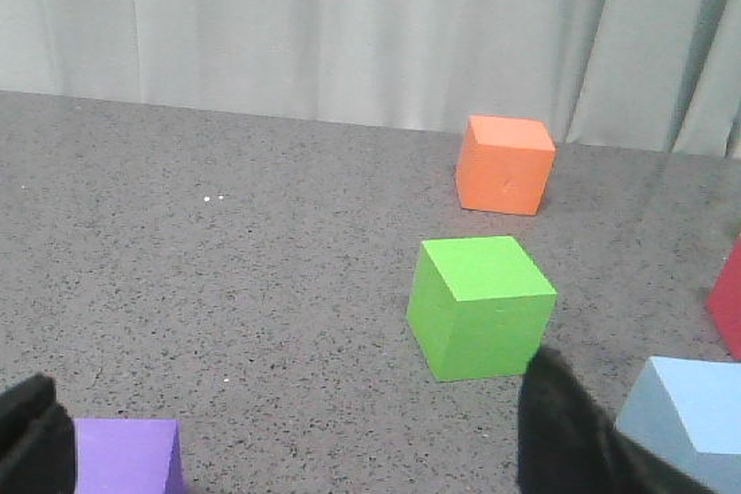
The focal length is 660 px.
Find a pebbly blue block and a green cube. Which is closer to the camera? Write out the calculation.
Pebbly blue block: pixel (679, 414), depth ≈ 30.1 cm
Green cube: pixel (482, 301), depth ≈ 35.8 cm
Comparison: 30.1 < 35.8
Closer to the camera: pebbly blue block
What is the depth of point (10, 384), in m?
0.366
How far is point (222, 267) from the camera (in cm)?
46.8
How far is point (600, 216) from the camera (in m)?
0.564
